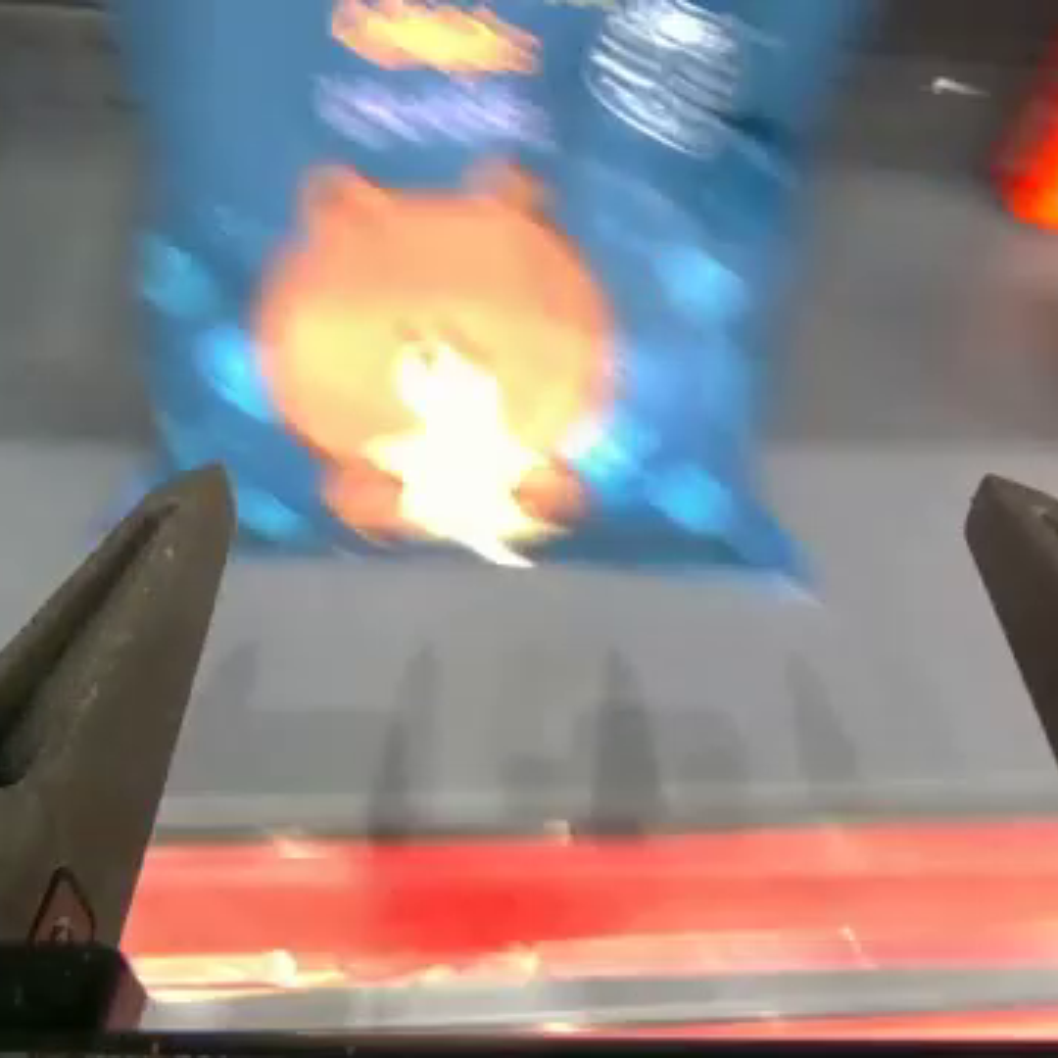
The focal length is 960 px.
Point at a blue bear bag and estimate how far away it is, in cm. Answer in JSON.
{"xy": [474, 186], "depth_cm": 22.1}
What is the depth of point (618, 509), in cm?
27.4
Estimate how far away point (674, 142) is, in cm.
23.6
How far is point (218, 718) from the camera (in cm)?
26.0
